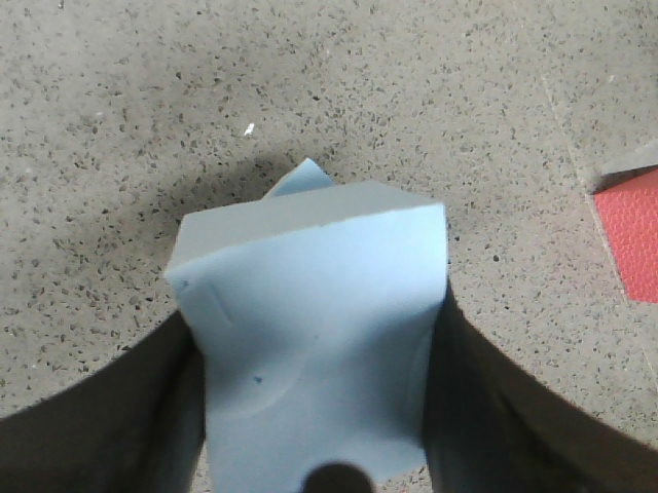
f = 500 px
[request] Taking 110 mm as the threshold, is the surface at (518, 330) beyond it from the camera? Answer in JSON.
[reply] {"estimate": true}
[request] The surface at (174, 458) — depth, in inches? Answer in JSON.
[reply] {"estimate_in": 3.5}
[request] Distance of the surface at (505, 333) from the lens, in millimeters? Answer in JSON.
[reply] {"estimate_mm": 253}
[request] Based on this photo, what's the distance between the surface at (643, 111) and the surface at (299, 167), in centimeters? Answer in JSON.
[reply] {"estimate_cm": 21.6}
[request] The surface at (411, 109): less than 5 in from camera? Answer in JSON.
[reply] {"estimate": false}
